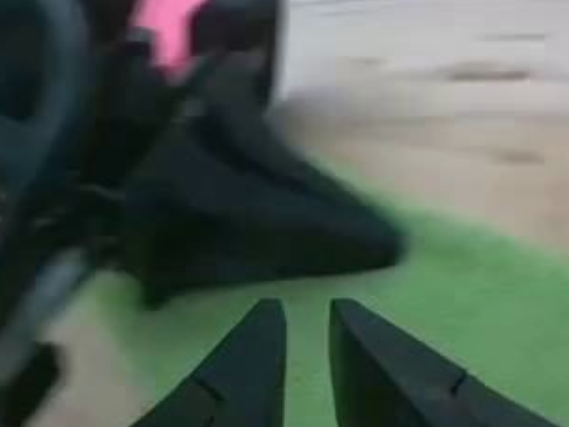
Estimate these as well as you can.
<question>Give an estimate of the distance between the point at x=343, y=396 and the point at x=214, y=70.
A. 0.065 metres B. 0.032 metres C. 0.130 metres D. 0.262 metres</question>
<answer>C</answer>
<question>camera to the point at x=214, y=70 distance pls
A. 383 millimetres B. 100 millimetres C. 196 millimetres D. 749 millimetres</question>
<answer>C</answer>
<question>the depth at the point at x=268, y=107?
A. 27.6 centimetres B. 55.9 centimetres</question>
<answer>A</answer>
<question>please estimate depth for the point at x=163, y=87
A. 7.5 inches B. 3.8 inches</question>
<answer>A</answer>
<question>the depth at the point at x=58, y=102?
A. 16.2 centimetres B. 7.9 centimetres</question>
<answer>A</answer>
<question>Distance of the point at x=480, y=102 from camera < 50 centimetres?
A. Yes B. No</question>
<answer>A</answer>
